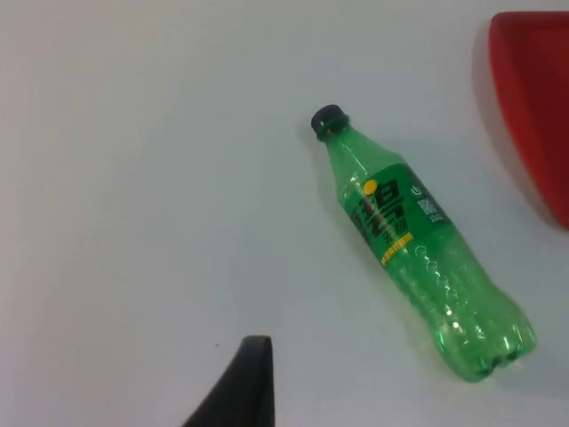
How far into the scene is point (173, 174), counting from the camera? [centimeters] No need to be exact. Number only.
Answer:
46
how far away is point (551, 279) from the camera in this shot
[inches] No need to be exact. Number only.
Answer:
17
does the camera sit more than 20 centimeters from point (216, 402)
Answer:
no
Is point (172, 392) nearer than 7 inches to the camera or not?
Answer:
no
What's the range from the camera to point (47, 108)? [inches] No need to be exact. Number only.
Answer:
19
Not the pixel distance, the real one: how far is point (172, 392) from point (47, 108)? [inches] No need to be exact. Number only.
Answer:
11
